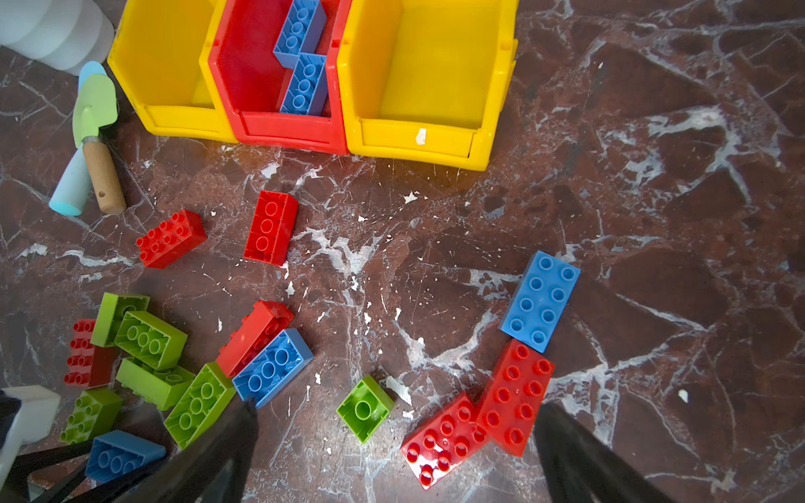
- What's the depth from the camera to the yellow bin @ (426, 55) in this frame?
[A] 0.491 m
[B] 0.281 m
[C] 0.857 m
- B
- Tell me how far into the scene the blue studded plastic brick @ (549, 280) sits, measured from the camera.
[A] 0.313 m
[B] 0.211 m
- B
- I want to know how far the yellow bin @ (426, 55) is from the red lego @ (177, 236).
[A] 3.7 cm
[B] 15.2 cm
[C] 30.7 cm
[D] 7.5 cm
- C
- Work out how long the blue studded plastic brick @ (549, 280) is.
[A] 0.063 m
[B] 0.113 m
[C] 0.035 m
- A
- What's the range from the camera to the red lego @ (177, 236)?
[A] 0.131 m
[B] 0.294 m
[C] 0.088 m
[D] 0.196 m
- B
